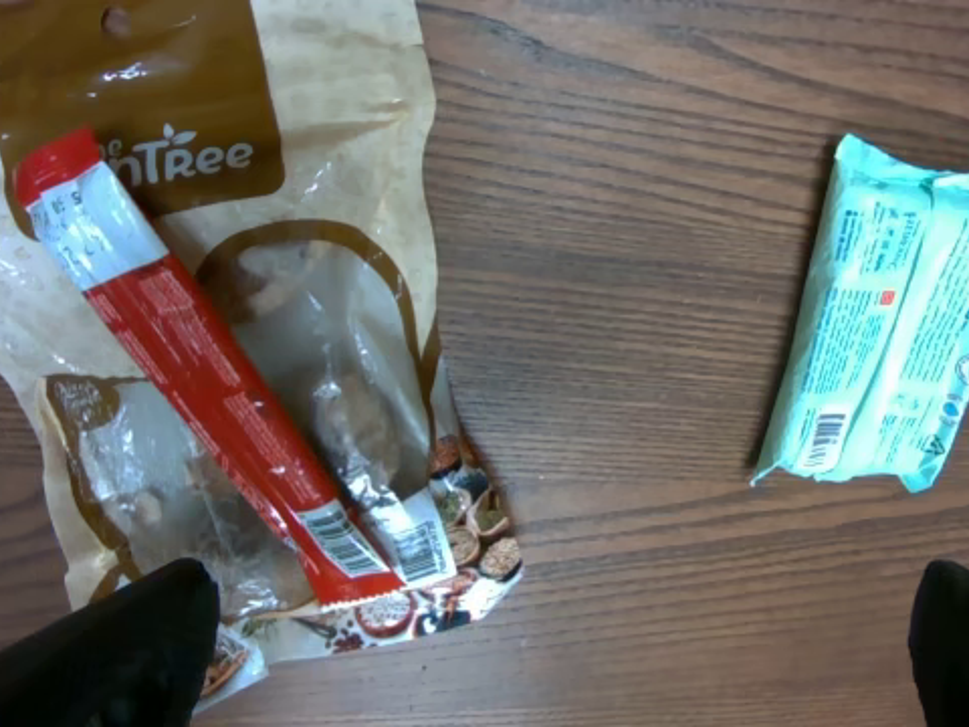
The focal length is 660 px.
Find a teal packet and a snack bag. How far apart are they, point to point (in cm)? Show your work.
Teal packet: at (929, 233), depth: about 21.8 cm
Snack bag: at (253, 104), depth: about 17.8 cm
Offset in the image plane: about 20.9 cm
Depth offset = 21.8 - 17.8 = 4.0 cm
Distance = sqrt(offset in the image plane^2 + depth offset^2) = sqrt(20.9^2 + 4.0^2) = 21.3 cm
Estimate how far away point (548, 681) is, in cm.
29.8
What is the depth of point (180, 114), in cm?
17.4
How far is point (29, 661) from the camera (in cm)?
6.4
